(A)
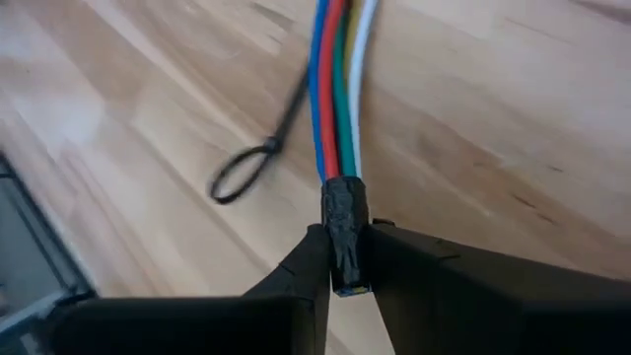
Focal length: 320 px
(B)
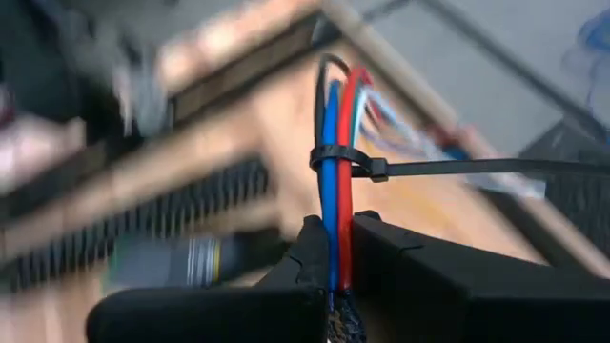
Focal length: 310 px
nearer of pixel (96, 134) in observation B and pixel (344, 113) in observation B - Pixel (344, 113) in observation B.
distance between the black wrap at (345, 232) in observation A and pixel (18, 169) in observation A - 36.4 cm.
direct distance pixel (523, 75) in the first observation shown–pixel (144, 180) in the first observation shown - 21.1 cm.
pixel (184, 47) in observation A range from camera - 17.8 cm.
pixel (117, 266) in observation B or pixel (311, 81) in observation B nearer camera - Pixel (117, 266) in observation B.
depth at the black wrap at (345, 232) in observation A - 9.8 cm.
